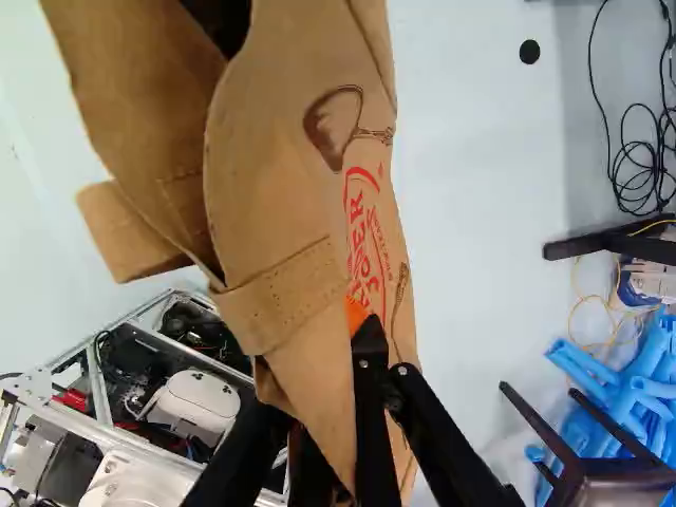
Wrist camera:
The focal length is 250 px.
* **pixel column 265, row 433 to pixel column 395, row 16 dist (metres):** 1.06
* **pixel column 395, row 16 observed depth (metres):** 0.75
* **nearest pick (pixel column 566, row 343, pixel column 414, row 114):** pixel column 414, row 114
